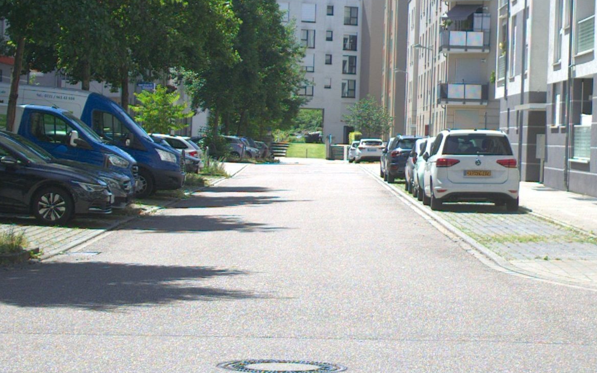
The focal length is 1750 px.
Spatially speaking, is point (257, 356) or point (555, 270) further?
point (555, 270)

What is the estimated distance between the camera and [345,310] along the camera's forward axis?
48.2 ft

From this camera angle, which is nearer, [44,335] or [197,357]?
[197,357]

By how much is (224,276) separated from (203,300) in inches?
101

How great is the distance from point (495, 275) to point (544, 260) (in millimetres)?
2351

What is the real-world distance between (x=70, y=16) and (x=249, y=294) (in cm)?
1623

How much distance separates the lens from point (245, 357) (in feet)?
36.1

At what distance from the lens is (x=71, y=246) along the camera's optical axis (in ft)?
77.4

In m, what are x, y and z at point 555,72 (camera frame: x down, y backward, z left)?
(-3.79, -57.78, -8.55)

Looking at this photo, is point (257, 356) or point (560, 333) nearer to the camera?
point (257, 356)

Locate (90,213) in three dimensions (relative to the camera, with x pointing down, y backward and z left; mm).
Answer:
(443, -28685, 3393)

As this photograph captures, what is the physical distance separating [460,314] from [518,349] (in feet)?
8.55

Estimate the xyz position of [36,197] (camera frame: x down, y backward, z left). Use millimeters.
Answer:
(176, -28343, 4217)

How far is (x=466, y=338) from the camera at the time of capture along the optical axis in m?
12.6

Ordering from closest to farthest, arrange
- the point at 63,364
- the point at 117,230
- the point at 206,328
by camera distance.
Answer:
the point at 63,364, the point at 206,328, the point at 117,230

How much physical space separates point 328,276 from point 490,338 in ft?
18.7

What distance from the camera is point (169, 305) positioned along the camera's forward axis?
48.6 feet

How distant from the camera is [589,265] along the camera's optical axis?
1986cm

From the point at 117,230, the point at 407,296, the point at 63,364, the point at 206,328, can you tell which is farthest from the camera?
the point at 117,230

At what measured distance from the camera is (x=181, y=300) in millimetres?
15429

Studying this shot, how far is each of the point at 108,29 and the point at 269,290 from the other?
1531 centimetres

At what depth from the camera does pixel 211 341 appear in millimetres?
12125

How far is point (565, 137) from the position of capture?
171ft
